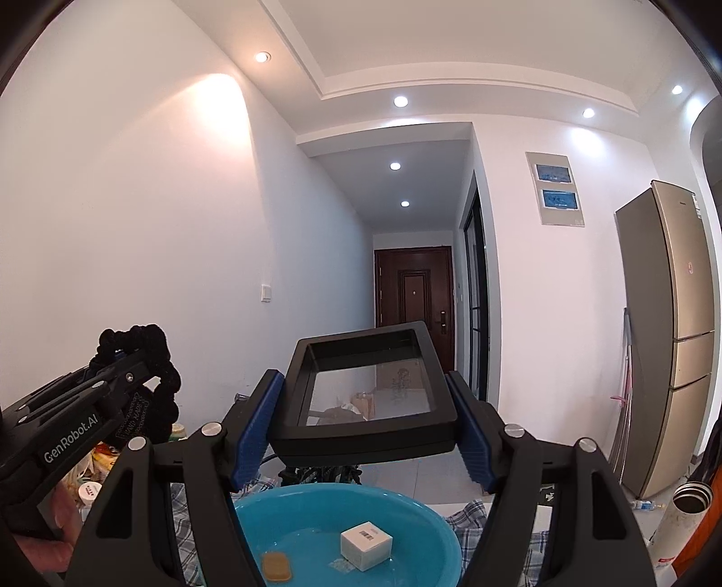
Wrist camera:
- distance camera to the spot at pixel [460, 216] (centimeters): 294
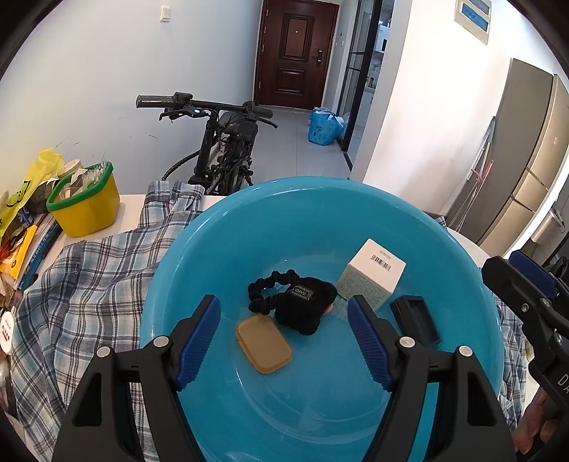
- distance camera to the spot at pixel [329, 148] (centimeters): 233
